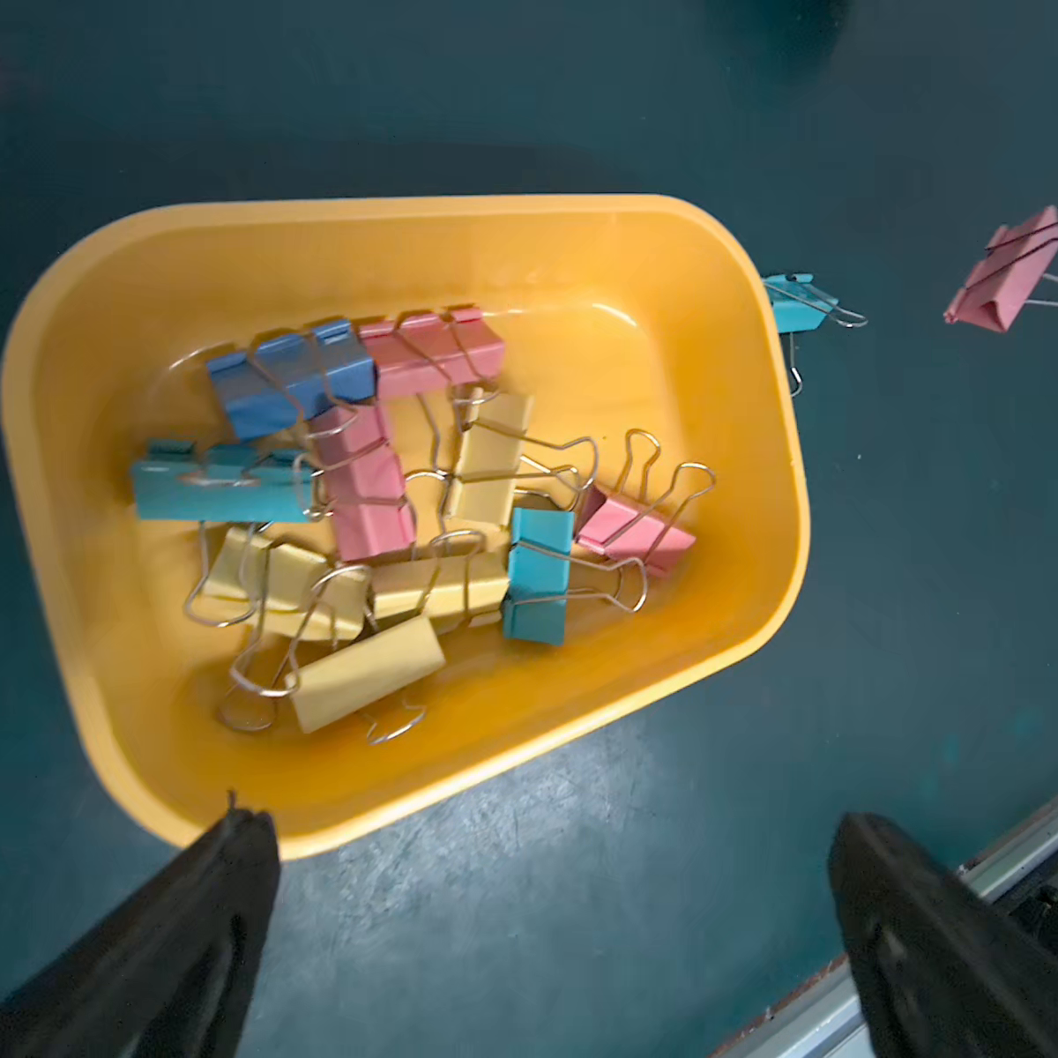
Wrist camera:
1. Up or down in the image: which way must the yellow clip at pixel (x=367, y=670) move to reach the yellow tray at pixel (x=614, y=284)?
up
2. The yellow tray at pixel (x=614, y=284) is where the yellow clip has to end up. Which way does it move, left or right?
right
